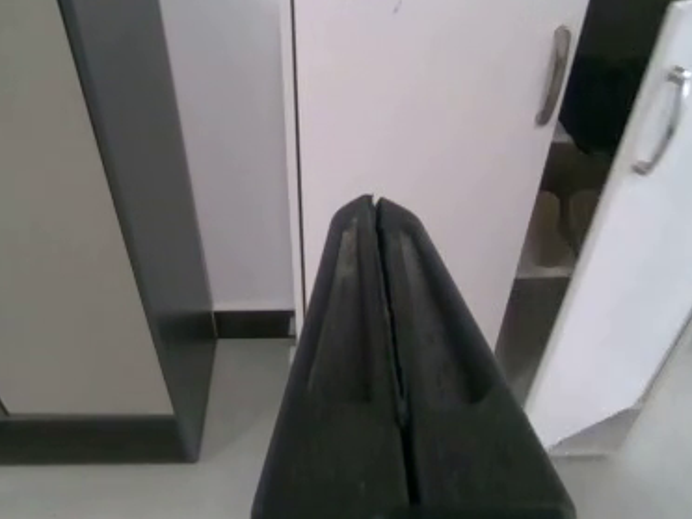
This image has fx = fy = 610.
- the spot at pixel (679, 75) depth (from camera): 501 mm
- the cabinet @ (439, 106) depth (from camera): 556 mm
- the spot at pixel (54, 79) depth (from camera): 531 mm
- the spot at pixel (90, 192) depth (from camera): 615 mm
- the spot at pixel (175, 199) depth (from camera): 849 mm
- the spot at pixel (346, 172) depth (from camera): 599 mm
